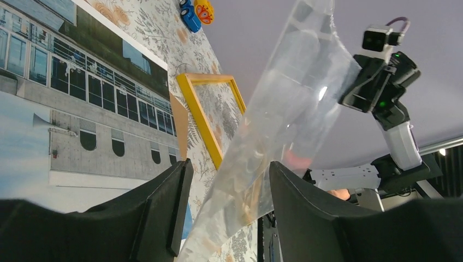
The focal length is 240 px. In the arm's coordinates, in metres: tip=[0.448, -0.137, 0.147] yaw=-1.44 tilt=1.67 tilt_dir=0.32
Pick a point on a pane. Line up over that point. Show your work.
Pane: at (37, 68)
Going straight down, the gripper lands at: (86, 216)
Gap right in the picture: about -0.103 m
Gap up in the picture: about 0.079 m
Picture right, in the arm's axes = (cos(yaw), sin(yaw)) = (cos(-1.44), sin(-1.44)) = (0.130, -0.991)
Picture up, in the arm's axes = (-sin(yaw), cos(yaw)) = (0.991, 0.130)
Move = gap right * picture right + gap up * picture up = -0.103 * (0.130, -0.991) + 0.079 * (0.991, 0.130) = (0.065, 0.112) m
New position = tip + move = (0.448, -0.137) + (0.065, 0.112) = (0.513, -0.025) m
Length of the move = sqrt(0.065^2 + 0.112^2) = 0.129 m
Already lined up (within 0.02 m)? 0.129 >= 0.02, so no
